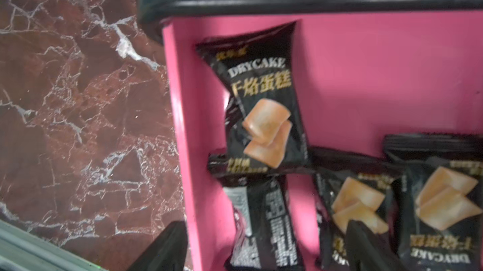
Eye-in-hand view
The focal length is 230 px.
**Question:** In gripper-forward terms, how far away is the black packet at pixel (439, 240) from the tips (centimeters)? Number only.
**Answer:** 1.7

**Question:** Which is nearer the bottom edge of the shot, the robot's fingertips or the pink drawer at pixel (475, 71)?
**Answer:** the robot's fingertips

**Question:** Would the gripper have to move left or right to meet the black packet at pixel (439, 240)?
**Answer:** right

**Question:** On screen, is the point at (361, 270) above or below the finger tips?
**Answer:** below

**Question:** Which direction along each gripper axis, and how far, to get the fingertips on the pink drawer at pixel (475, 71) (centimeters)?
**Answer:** right: 10.8; up: 5.0; forward: 5.0

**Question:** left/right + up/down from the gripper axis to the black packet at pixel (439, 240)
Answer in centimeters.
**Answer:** right: 9.4; down: 2.9

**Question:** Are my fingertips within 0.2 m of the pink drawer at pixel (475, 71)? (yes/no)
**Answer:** yes

